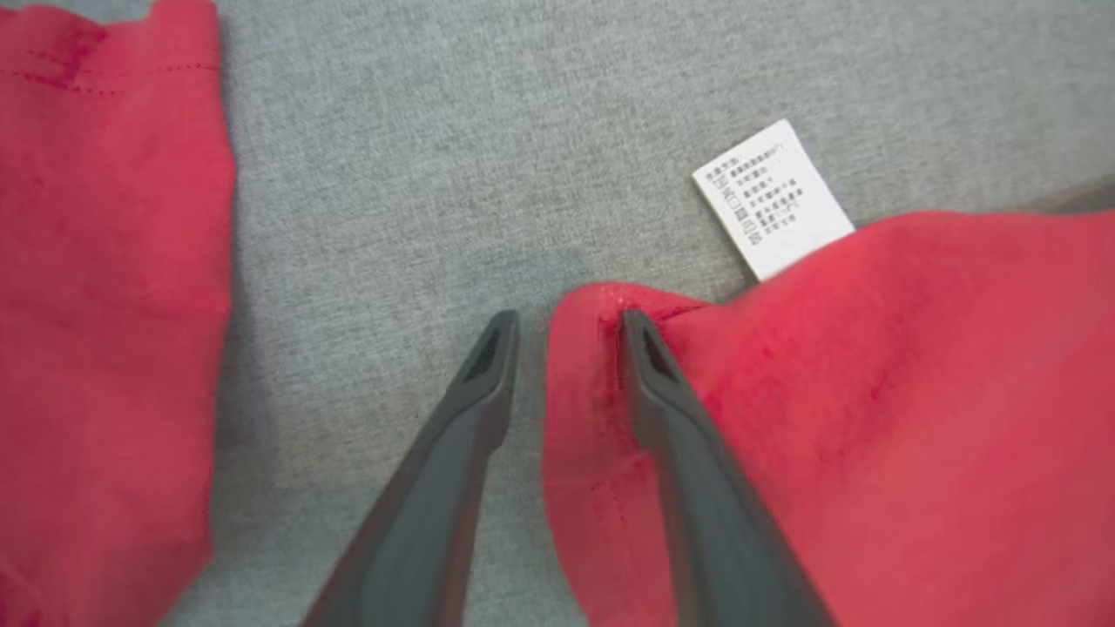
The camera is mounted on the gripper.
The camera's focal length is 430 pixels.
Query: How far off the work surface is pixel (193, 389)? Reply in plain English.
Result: Pixel (193, 389) is 22 mm above the work surface.
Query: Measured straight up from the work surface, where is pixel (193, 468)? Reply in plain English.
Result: Relative to the work surface, the height of pixel (193, 468) is 25 mm.
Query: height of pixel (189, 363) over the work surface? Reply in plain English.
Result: Pixel (189, 363) is 20 mm above the work surface.
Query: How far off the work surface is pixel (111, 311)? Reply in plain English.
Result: Relative to the work surface, the height of pixel (111, 311) is 24 mm.
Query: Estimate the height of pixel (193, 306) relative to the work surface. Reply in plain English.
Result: Relative to the work surface, the height of pixel (193, 306) is 16 mm.
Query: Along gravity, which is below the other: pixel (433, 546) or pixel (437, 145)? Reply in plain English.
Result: The one that's lower is pixel (437, 145).
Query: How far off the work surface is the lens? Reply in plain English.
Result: The camera is 107 mm above the work surface.
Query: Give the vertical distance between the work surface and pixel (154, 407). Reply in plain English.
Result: Pixel (154, 407) is 26 mm above the work surface.
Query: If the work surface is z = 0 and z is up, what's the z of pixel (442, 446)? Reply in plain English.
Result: Pixel (442, 446) is 37 mm above the work surface.
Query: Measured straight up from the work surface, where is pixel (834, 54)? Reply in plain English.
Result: Relative to the work surface, the height of pixel (834, 54) is 0 mm.
